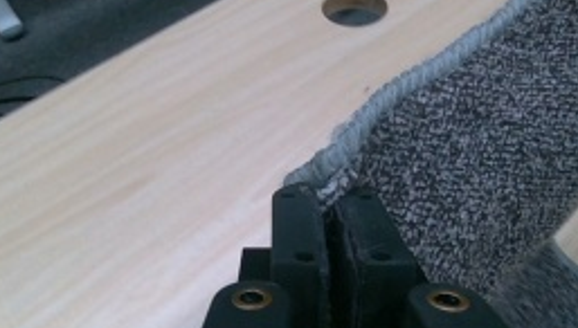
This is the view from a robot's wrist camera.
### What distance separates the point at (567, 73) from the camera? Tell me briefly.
Depth: 13.5 centimeters.

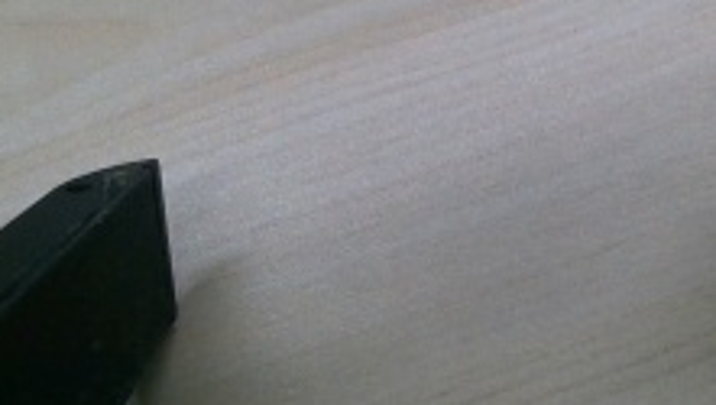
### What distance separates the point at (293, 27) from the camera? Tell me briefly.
Depth: 12.0 centimeters.

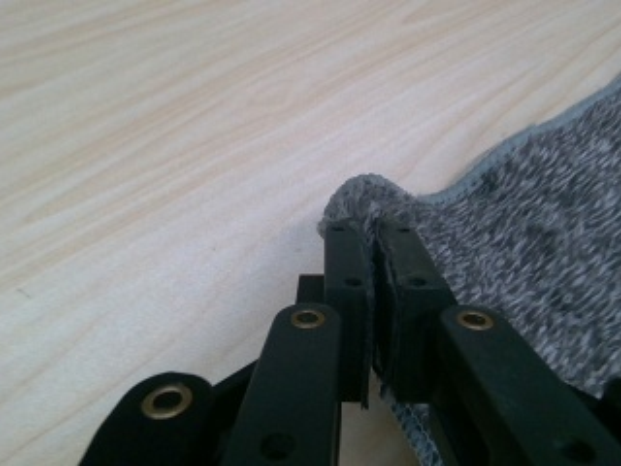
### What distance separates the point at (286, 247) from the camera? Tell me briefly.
Depth: 14.7 centimeters.

